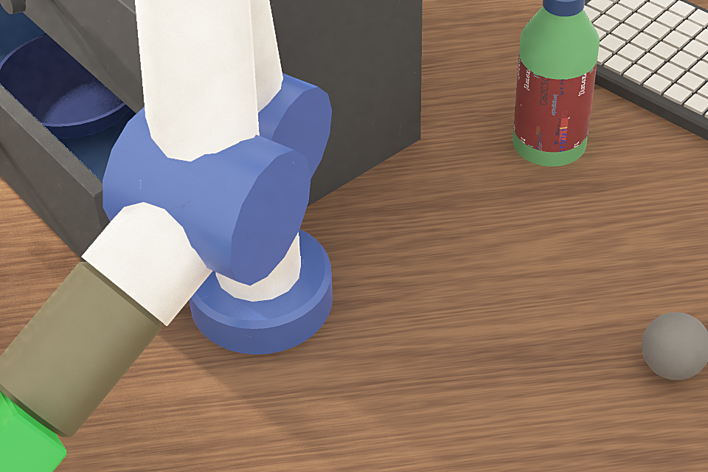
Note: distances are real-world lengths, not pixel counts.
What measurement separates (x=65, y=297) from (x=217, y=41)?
0.505 feet

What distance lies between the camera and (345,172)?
42.85 inches

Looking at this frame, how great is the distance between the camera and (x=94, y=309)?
0.734 meters

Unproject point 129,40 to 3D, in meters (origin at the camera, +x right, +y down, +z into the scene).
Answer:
(-0.145, -0.126, 0.924)

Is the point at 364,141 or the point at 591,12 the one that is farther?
the point at 591,12

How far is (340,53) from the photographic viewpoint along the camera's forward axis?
1005 mm

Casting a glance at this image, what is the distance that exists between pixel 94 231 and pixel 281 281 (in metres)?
0.133

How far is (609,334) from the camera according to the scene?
0.987 meters

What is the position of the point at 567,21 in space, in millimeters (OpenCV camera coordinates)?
(152, -153, 1023)

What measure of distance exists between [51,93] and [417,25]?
314mm

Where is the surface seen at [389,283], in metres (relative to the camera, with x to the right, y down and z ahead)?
(0.025, 0.034, 1.025)

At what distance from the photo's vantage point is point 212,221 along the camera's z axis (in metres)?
0.729

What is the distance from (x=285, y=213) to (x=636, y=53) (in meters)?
0.501

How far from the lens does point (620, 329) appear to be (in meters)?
0.990

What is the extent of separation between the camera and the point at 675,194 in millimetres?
1081

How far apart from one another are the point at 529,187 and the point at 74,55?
352 mm

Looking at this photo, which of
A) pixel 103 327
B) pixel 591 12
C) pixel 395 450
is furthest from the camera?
pixel 591 12

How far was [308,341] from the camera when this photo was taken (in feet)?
3.247

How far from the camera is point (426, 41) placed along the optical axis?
1.215 metres

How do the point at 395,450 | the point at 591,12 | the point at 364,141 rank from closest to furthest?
the point at 395,450 → the point at 364,141 → the point at 591,12

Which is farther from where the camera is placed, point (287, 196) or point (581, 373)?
point (581, 373)

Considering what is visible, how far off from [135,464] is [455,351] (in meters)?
0.229

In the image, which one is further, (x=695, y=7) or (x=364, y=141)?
(x=695, y=7)
